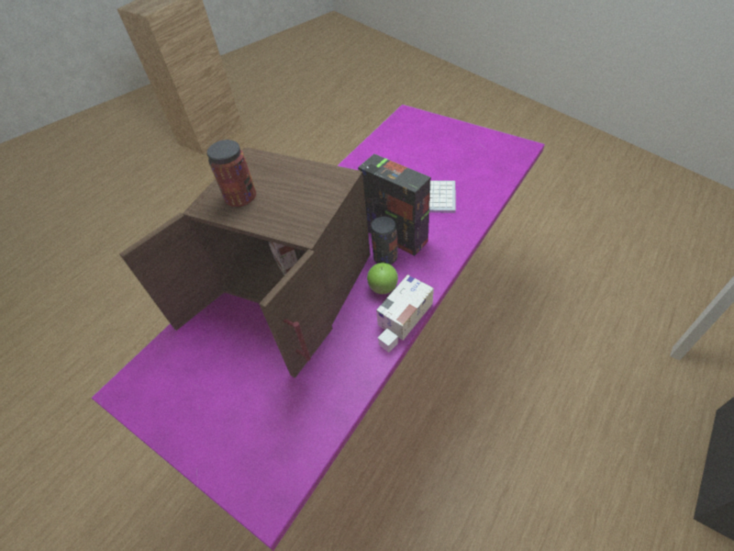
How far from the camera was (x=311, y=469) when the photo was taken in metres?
0.894

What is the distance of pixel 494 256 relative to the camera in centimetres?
221.7

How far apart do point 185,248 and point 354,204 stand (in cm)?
39.1

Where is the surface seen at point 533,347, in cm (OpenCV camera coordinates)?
(68.8, 29.7, 189.2)

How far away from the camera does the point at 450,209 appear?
1.309m

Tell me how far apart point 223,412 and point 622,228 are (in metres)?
2.104

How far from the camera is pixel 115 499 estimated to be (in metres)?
1.634

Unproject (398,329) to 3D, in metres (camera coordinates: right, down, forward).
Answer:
(0.072, 0.122, 1.039)

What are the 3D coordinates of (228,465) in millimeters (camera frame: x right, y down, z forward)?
(-275, 377, 911)

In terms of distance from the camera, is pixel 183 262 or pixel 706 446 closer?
pixel 183 262

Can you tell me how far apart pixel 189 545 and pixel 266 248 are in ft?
3.453

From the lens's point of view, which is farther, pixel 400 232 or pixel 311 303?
pixel 400 232

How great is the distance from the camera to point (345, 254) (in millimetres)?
1064

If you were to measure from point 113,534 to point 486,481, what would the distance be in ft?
4.229

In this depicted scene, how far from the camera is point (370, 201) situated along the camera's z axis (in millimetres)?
1190

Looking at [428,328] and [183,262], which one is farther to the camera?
[428,328]

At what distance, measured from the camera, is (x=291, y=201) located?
981 millimetres

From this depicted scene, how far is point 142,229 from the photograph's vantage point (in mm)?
2531

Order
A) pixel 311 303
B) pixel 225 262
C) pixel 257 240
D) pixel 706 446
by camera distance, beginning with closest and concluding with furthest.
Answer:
pixel 311 303
pixel 225 262
pixel 257 240
pixel 706 446

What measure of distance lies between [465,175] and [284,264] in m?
0.645

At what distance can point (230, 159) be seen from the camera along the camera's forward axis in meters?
0.891

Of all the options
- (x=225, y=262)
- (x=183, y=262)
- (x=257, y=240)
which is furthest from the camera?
(x=257, y=240)

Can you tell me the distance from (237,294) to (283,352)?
0.312m
